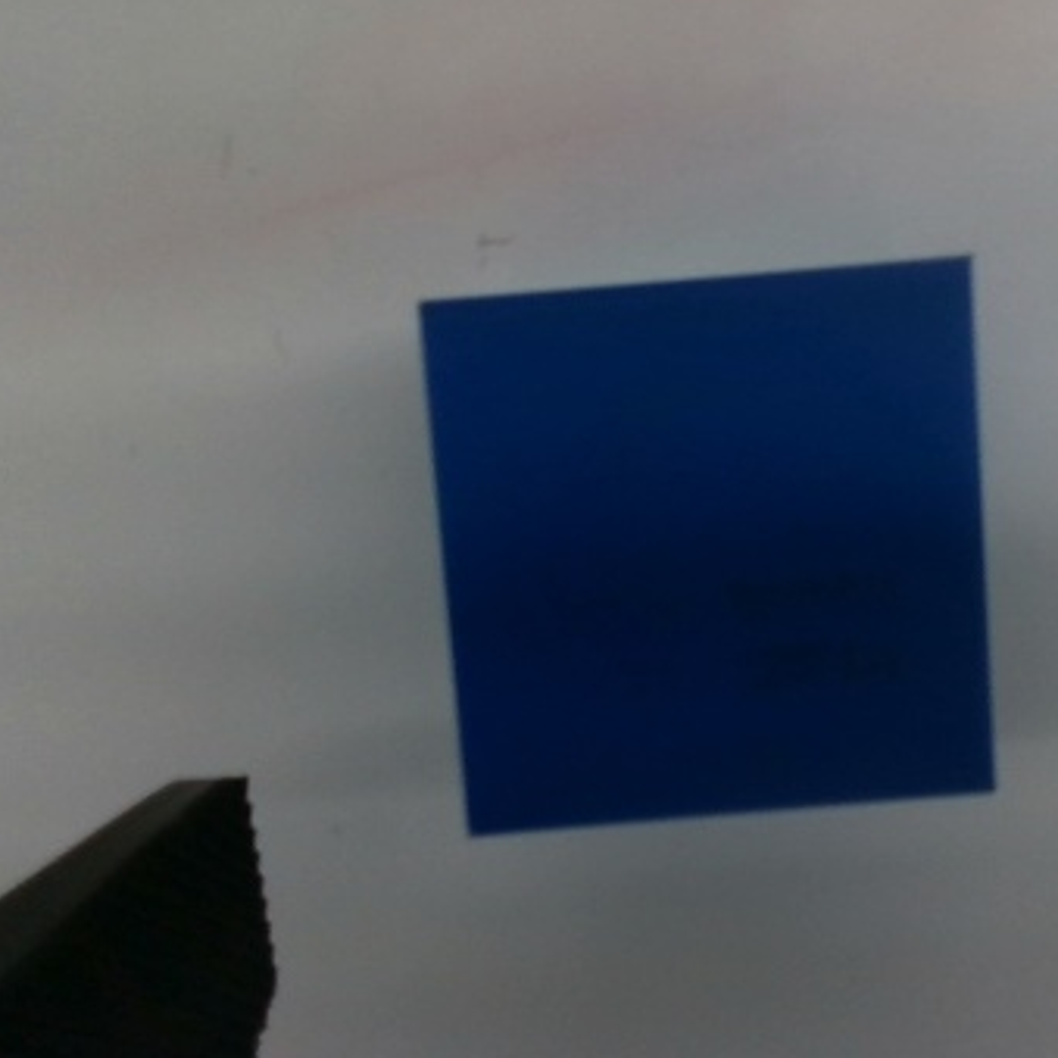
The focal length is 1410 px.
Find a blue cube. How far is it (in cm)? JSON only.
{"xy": [713, 544], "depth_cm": 12.8}
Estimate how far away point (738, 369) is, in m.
0.13
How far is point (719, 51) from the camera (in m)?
0.17
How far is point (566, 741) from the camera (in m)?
0.13
